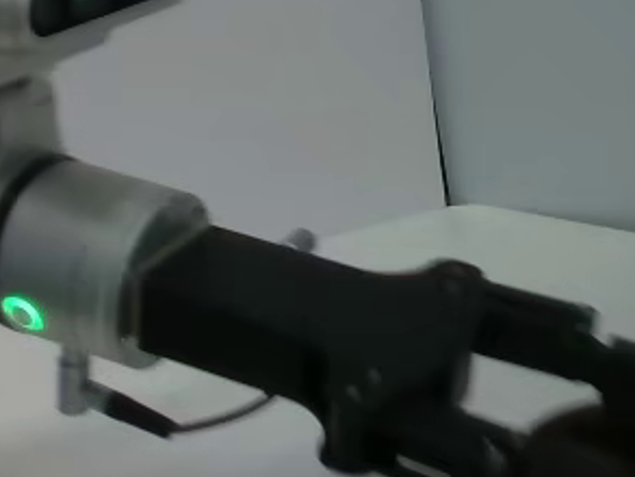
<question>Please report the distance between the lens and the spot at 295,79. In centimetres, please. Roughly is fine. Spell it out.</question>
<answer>ninety-one centimetres</answer>
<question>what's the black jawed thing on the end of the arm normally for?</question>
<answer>It's a gripper, used for grasping and holding objects.</answer>
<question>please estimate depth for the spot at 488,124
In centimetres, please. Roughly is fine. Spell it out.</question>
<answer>ninety-three centimetres</answer>
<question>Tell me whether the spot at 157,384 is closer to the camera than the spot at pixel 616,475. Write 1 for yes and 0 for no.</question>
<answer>0</answer>
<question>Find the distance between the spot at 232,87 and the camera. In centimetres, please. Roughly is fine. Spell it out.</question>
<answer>eighty-eight centimetres</answer>
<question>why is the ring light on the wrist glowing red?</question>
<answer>It's glowing green, not red.</answer>
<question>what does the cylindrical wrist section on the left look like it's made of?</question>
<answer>It looks like bare silvery metal.</answer>
